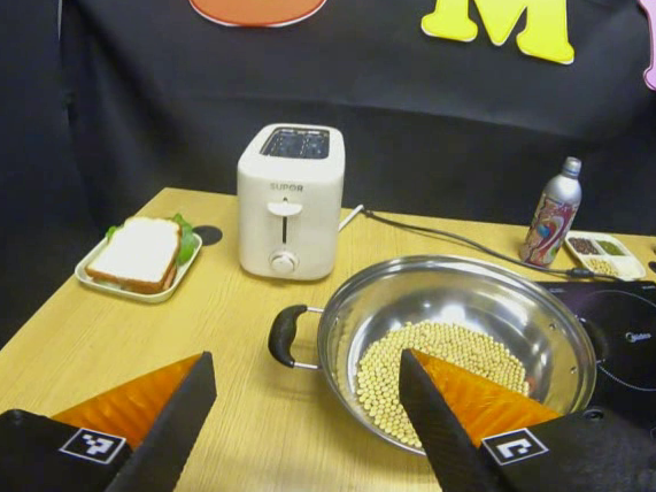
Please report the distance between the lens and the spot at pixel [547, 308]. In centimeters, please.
33.1 cm.
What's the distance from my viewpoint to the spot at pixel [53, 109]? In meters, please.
0.502 m.
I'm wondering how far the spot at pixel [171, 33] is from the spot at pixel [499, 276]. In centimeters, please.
67.7 cm.
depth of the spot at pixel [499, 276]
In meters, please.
0.373 m.
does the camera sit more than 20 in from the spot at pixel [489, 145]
Yes.
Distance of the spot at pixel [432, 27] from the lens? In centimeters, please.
53.7 cm.
